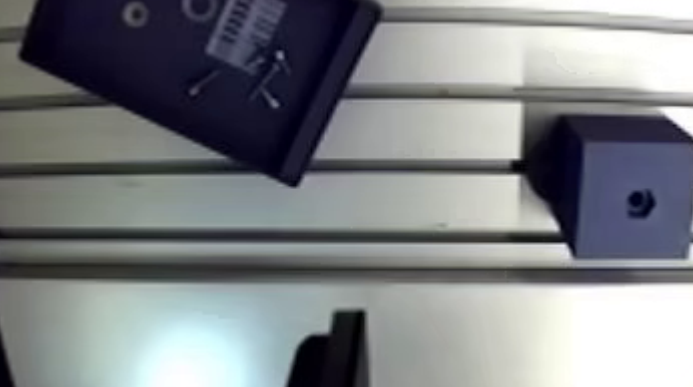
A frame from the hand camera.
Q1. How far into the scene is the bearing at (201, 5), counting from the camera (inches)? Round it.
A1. 19 inches.

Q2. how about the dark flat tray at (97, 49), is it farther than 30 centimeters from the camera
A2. Yes.

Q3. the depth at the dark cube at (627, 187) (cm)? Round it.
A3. 43 centimeters.

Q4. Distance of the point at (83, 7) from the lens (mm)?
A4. 486 millimeters.

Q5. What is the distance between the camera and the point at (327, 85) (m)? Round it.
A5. 0.47 meters.

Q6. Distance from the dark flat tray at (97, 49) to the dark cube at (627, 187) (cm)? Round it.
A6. 35 centimeters.

